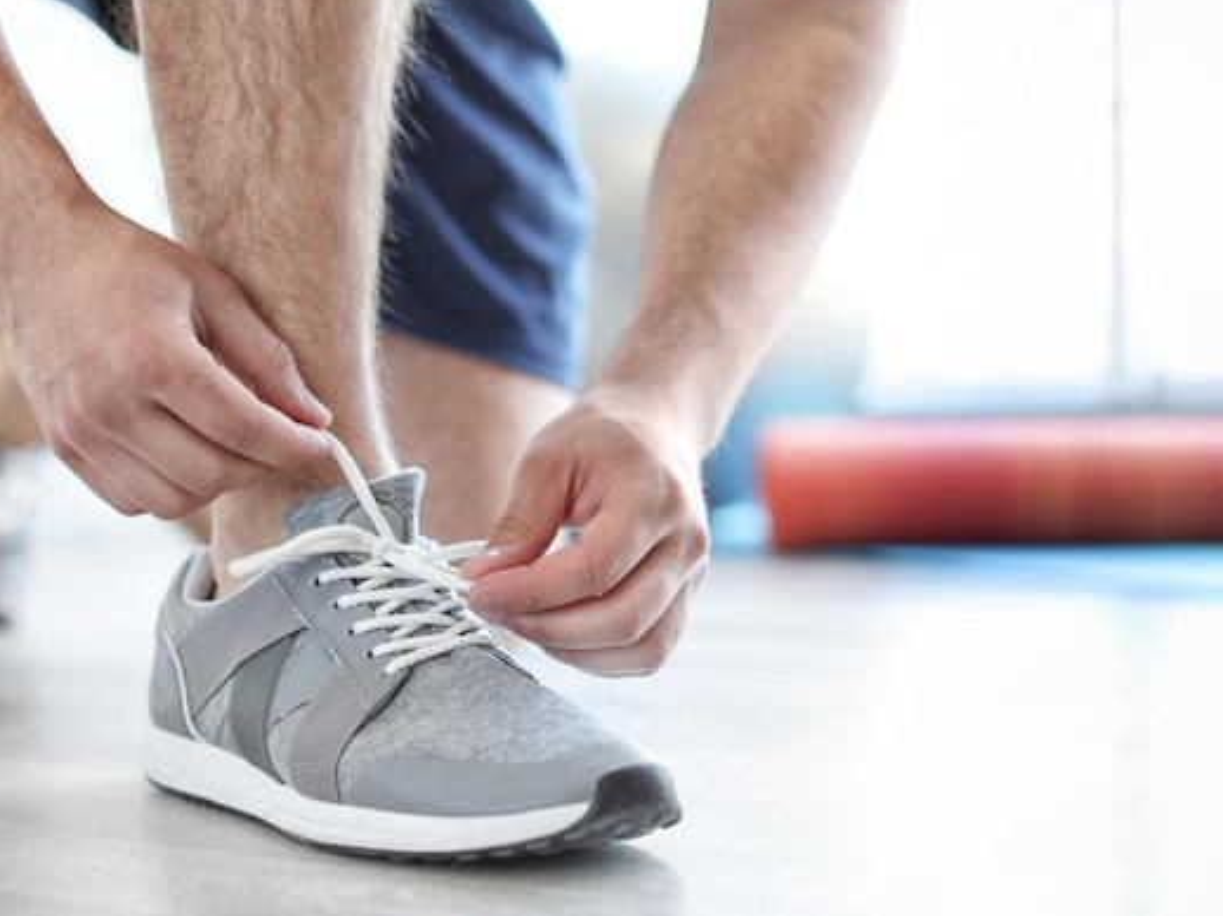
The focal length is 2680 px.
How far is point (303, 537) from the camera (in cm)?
128.0
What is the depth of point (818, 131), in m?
1.491
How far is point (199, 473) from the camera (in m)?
1.227
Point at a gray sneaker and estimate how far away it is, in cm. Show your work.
Location: (381, 702)
Endpoints: (164, 603), (669, 825)
Size in pixels = √((669 - 164)² + (825 - 603)²) = 552 px
Physical size ≈ 26.0 cm
Distance from the camera = focal length · physical size / size in pixels = 2680 · 26.0 / 552 = 126.2 cm
